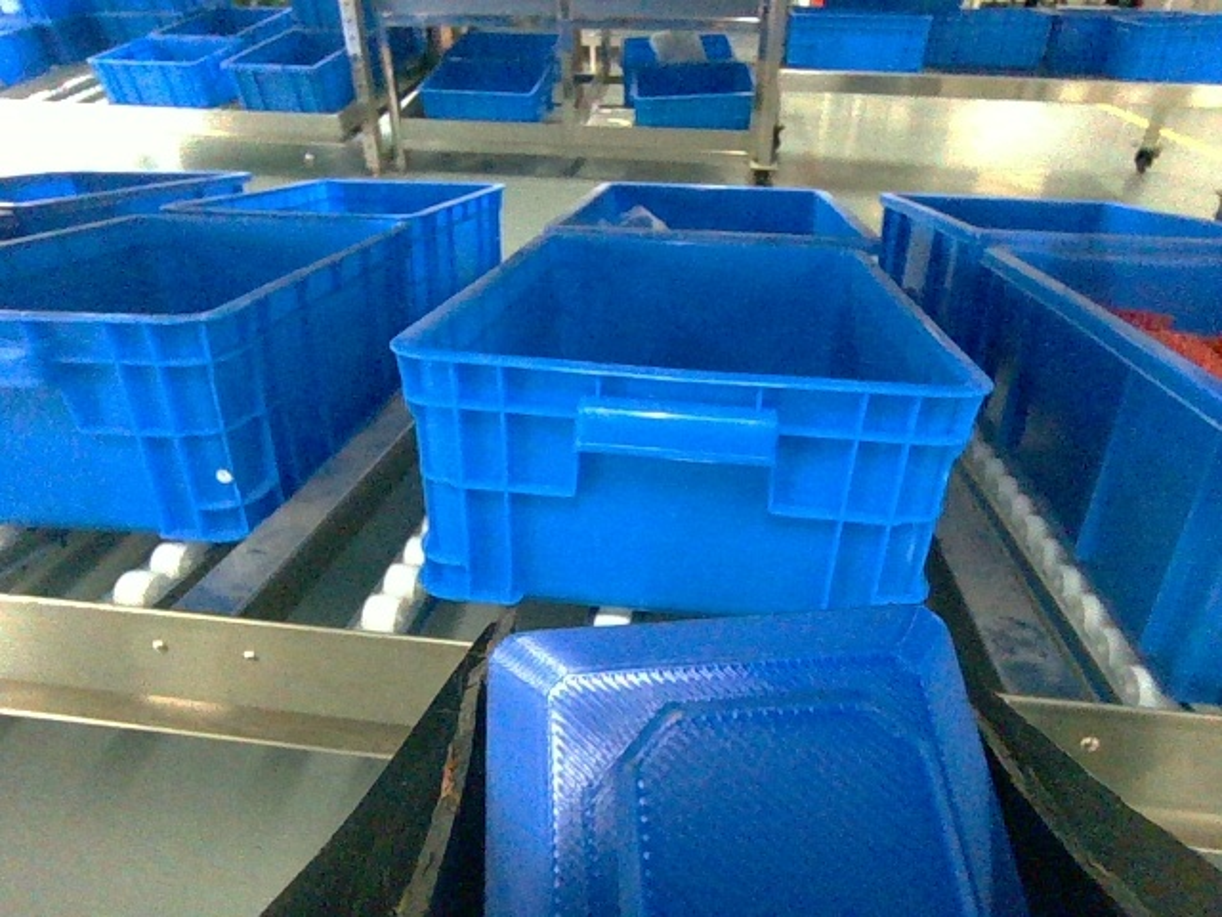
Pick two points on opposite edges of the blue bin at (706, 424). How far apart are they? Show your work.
True size ~ 29.5 cm
Opposite edges: (415, 417), (968, 431)
Apparent size = sqrt((968 - 415)**2 + (431 - 417)**2) = 553 px
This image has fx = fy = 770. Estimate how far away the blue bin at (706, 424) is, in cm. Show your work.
Distance = focal length * true size / apparent size = 770 * 29.5 / 553 = 41.1 cm
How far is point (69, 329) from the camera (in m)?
0.460
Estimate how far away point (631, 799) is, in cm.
6.2
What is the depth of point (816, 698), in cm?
6.5
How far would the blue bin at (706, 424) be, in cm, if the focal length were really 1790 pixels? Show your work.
Distance = focal length * true size / apparent size = 1790 * 29.5 / 553 = 95.5 cm
